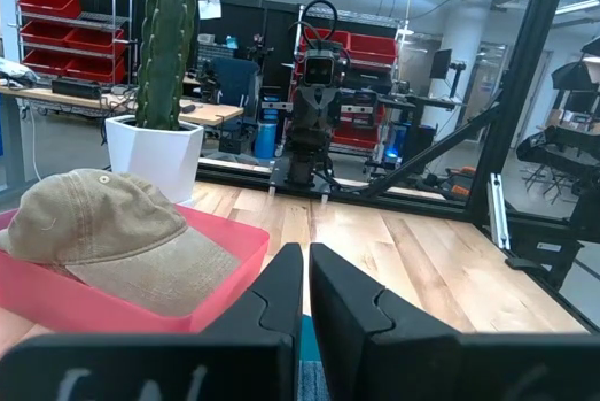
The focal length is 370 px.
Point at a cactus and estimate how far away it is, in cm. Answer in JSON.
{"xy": [161, 97], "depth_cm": 54.4}
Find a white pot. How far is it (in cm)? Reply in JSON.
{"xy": [156, 154], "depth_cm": 53.3}
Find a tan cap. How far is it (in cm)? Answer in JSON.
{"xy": [98, 224], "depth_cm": 31.8}
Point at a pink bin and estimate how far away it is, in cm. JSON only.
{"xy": [52, 299], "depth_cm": 31.6}
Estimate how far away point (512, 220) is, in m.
0.763
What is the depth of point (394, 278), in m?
0.509
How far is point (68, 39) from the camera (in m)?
5.241
